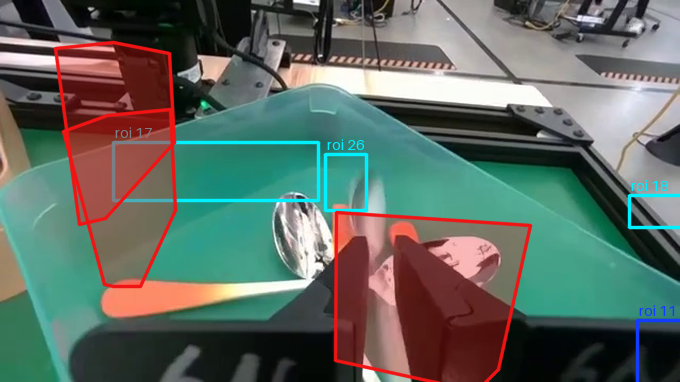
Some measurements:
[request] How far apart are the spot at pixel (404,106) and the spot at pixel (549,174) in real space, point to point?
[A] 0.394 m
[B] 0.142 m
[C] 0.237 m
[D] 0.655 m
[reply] [B] 0.142 m
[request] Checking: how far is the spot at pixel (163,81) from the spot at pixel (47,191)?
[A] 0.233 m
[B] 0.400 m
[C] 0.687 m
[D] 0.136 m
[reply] [D] 0.136 m
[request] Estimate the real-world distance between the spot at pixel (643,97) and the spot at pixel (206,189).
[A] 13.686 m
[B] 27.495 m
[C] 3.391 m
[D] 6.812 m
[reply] [C] 3.391 m
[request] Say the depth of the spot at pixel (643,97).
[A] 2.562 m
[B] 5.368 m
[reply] [A] 2.562 m
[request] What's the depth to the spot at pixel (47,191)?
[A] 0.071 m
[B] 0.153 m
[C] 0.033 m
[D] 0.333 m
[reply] [B] 0.153 m
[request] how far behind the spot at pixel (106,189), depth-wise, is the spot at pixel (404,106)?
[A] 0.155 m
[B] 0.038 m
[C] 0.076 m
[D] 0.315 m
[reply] [A] 0.155 m
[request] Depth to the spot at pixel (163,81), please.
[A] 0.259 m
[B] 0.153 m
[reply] [A] 0.259 m
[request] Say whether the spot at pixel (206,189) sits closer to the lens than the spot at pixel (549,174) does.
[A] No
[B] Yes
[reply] [B] Yes
